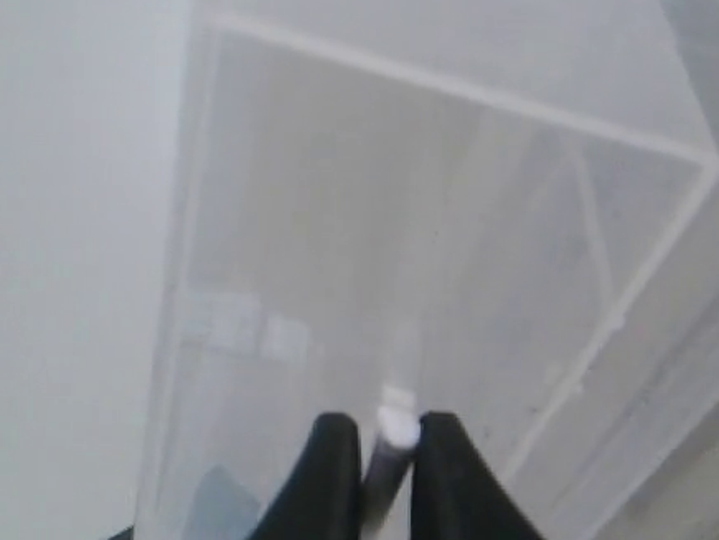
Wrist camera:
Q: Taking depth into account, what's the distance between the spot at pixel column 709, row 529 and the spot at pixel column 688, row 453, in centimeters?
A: 4.3
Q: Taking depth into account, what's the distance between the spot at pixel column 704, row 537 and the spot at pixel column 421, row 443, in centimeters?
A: 27.1
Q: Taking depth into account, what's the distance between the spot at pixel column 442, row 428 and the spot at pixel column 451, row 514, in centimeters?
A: 2.3
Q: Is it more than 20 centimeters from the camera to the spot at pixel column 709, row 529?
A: Yes.
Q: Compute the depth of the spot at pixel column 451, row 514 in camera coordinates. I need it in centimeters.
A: 8.7
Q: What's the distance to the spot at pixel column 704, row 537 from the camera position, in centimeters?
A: 32.7
